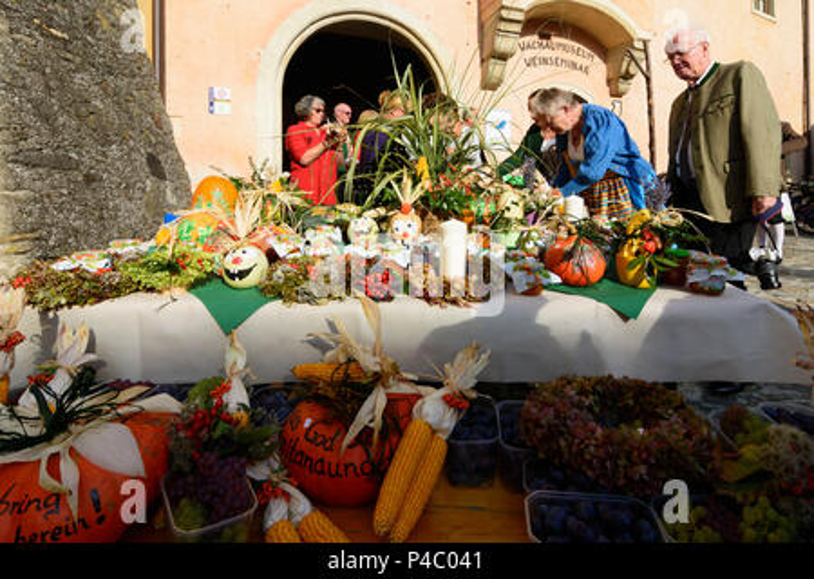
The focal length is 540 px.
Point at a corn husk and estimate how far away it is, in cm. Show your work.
Pixel: (371, 368)
Opposite edges: (357, 294), (377, 444)
Span in pixels = sqrt((377 - 357)^2 + (444 - 294)^2) = 151 px
Physical span ≈ 24.6 cm
Depth = focal length * physical span / span in pixels = 540 * 24.6 / 151 = 88.0 cm
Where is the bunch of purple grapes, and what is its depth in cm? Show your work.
Pixel: (214, 485)
Opposite edges: (167, 484), (248, 489)
Span in pixels = sqrt((248 - 167)^2 + (489 - 484)^2) = 81 px
Physical span ≈ 11.1 cm
Depth = focal length * physical span / span in pixels = 540 * 11.1 / 81 = 74.0 cm
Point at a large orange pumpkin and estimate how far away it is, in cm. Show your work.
Pixel: (326, 458)
Opposite edges: (284, 465), (400, 436)
Span in pixels = sqrt((400 - 284)^2 + (465 - 436)^2) = 120 px
Physical span ≈ 19.2 cm
Depth = focal length * physical span / span in pixels = 540 * 19.2 / 120 = 86.4 cm
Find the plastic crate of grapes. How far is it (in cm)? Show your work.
Pixel: (590, 518)
Opposite edges: (527, 512), (661, 525)
Span in pixels = sqrt((661 - 527)^2 + (525 - 512)^2) = 135 px
Physical span ≈ 18.1 cm
Depth = focal length * physical span / span in pixels = 540 * 18.1 / 135 = 72.4 cm
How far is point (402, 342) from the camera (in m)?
1.190
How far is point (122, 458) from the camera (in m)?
0.794
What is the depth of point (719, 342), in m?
1.159
